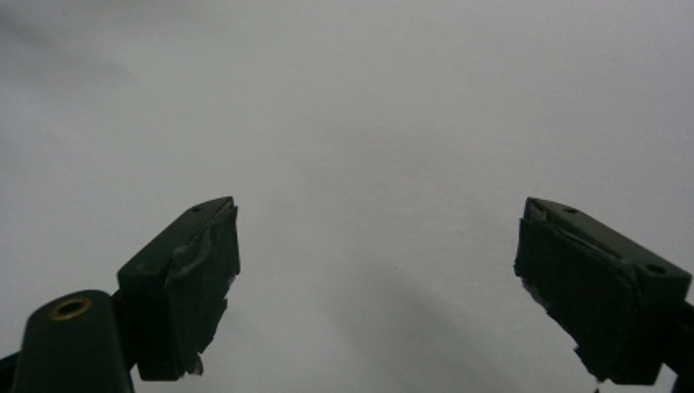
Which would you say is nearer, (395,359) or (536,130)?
(395,359)

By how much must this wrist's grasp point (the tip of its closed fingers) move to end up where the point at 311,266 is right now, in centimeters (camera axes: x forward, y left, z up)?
(4.0, 2.4, -2.3)

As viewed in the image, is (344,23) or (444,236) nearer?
(444,236)

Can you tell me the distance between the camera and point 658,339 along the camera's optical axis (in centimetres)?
6.5

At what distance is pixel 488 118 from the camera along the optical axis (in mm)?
194

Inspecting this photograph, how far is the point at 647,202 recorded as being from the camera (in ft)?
0.545

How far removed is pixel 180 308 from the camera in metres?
0.067

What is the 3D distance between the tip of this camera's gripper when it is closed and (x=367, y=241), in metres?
0.048

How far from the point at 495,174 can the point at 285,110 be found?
116mm

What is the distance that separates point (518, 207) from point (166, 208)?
0.165 meters

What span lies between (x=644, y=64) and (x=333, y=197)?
0.678ft

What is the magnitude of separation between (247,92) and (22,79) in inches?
5.44

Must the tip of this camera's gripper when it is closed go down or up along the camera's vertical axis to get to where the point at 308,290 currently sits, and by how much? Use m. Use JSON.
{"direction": "down", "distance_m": 0.032}

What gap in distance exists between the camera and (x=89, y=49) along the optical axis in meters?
0.227

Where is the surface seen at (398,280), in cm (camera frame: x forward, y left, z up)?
(14.9, -2.2, -3.5)

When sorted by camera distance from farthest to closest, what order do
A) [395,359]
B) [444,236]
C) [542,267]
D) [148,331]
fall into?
[444,236] > [395,359] > [542,267] > [148,331]

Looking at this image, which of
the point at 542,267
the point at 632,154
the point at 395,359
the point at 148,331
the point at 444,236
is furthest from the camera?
the point at 632,154

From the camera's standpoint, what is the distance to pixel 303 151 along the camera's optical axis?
0.602ft

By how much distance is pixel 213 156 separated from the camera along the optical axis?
18.2cm

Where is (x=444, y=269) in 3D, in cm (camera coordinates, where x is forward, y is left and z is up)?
(15.1, -4.2, -3.1)

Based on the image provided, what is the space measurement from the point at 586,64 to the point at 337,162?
166 millimetres

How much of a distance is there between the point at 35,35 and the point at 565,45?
0.345 meters

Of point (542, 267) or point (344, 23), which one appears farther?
point (344, 23)

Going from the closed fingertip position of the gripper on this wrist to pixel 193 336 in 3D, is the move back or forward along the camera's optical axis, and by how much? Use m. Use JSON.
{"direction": "back", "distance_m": 0.042}

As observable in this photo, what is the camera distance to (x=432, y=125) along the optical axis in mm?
192

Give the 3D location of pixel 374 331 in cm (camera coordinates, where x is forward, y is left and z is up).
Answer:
(13.9, -1.1, -5.3)

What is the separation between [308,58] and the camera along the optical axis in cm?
22.1
